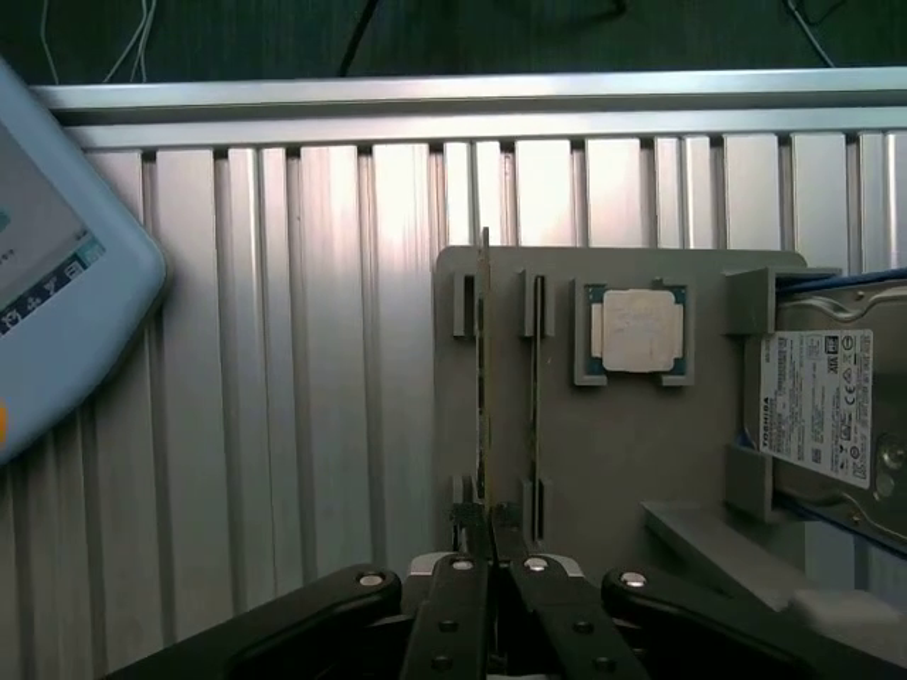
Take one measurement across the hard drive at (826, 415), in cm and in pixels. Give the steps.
Physical size ≈ 10.4 cm
Edges: (826, 279), (826, 517)
Size in pixels = 517 - 279 = 238 px
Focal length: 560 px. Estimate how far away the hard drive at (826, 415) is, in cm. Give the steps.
Distance = focal length × physical size / size in pixels = 560 × 10.4 / 238 = 24.5 cm
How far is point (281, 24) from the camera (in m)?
1.125
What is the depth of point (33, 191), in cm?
27.2
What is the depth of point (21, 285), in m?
0.273
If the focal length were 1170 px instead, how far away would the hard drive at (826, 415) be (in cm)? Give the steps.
Distance = focal length × physical size / size in pixels = 1170 × 10.4 / 238 = 51.1 cm
